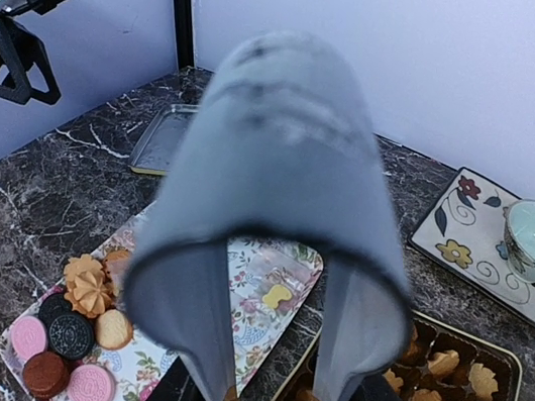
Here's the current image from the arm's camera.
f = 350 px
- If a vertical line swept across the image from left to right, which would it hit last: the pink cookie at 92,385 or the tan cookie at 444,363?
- the tan cookie
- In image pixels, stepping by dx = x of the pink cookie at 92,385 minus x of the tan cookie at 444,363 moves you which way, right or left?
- left
